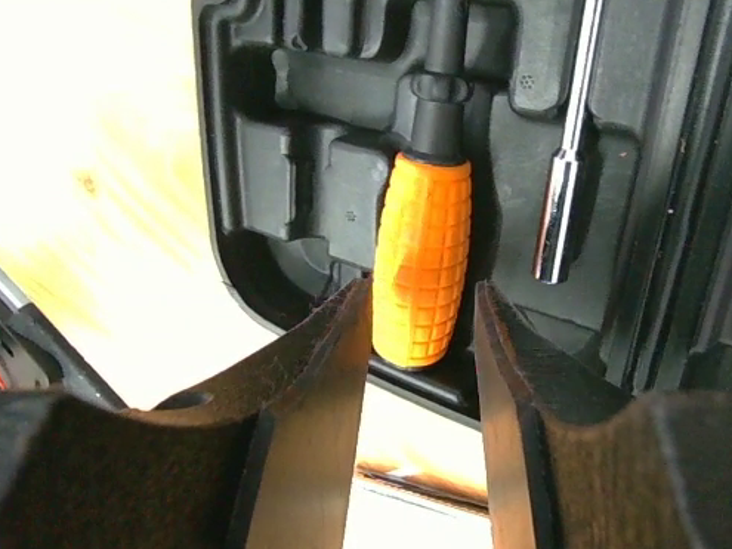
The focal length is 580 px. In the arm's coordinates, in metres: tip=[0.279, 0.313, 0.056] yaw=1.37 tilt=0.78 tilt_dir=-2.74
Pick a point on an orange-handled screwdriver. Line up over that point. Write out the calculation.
Orange-handled screwdriver: at (419, 268)
Going straight down, the gripper lands at: (448, 278)
Offset right in the image ≈ -0.007 m
Offset up in the image ≈ 0.003 m
Image right, in the arm's axes = (cos(yaw), sin(yaw)) = (cos(1.37), sin(1.37)) = (0.199, 0.980)
Image up, in the arm's axes = (-sin(yaw), cos(yaw)) = (-0.980, 0.199)
Move = offset right · image right + offset up · image up = -0.007 · (0.199, 0.980) + 0.003 · (-0.980, 0.199) = (-0.004, -0.006) m
Target = tip + move = (0.279, 0.313) + (-0.004, -0.006) = (0.275, 0.307) m
Distance to move = √((-0.004)² + (-0.006)²) = 0.007 m
Already lined up (within 0.02 m)? 0.007 < 0.02, so yes
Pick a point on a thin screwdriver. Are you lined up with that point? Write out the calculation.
Thin screwdriver: at (550, 259)
Going straight down, the gripper lands at: (448, 278)
Offset right in the image ≈ 0.028 m
Offset up in the image ≈ 0.009 m
Image right, in the arm's axes = (cos(yaw), sin(yaw)) = (cos(1.37), sin(1.37)) = (0.199, 0.980)
Image up, in the arm's axes = (-sin(yaw), cos(yaw)) = (-0.980, 0.199)
Move = offset right · image right + offset up · image up = 0.028 · (0.199, 0.980) + 0.009 · (-0.980, 0.199) = (-0.003, 0.029) m
Target = tip + move = (0.279, 0.313) + (-0.003, 0.029) = (0.276, 0.342) m
Distance to move = √((-0.003)² + 0.029²) = 0.029 m
Lined up (within 0.02 m)? 0.029 ≥ 0.02, so no
